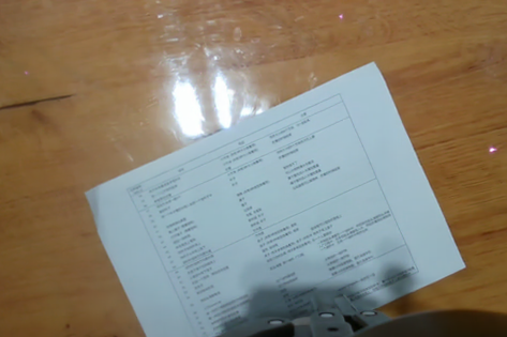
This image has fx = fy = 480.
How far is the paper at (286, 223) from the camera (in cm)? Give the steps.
Physical size ≈ 29.9 cm
Opposite edges: (128, 294), (420, 164)
Apparent size = √((420 - 128)² + (294 - 164)²) = 320 px
Distance from the camera = focal length × physical size / apparent size = 480 × 29.9 / 320 = 44.9 cm
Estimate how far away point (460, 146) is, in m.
0.456
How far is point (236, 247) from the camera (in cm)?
45.3
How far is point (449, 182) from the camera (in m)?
0.457
